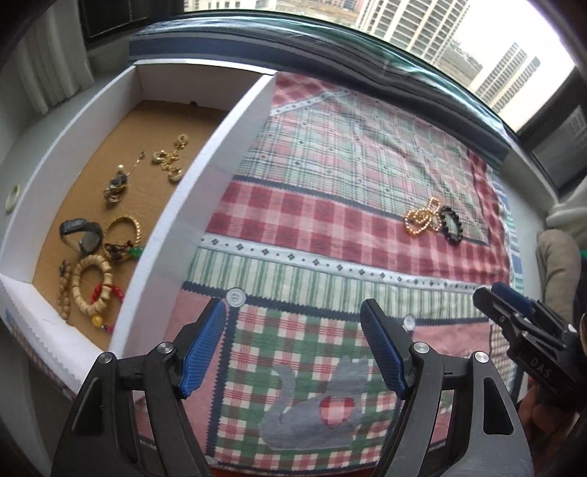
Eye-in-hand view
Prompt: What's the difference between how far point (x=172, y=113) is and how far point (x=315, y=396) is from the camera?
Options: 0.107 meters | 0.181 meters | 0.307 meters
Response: 0.107 meters

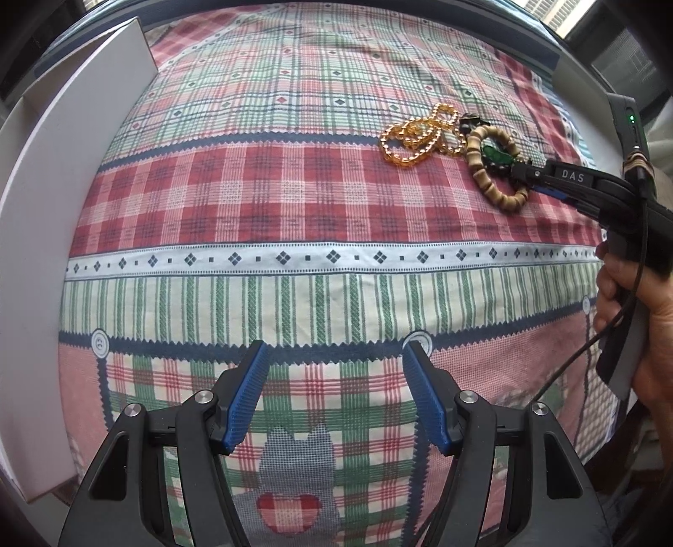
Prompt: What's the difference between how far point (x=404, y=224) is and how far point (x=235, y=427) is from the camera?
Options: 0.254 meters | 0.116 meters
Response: 0.116 meters

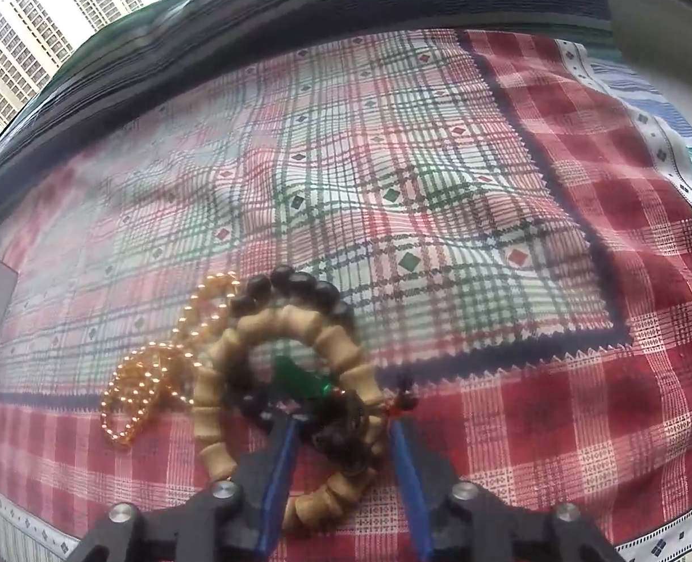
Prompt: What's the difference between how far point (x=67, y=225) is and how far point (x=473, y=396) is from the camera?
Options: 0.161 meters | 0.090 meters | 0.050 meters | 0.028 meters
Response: 0.161 meters

